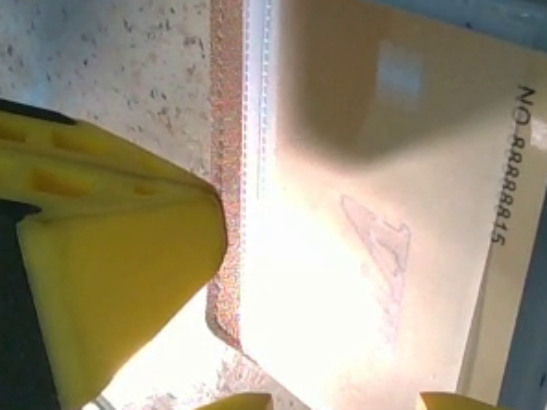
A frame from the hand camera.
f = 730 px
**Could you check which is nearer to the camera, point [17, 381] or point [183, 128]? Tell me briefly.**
Looks like point [17, 381].

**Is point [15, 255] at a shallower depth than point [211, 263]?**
yes

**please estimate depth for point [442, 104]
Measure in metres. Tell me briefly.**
It's roughly 0.106 meters from the lens.

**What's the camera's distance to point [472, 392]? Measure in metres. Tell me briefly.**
Estimated at 0.121 meters.

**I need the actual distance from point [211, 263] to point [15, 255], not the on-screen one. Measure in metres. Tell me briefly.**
Around 0.038 meters.

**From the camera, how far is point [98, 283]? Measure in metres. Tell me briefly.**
It's 0.114 meters away.

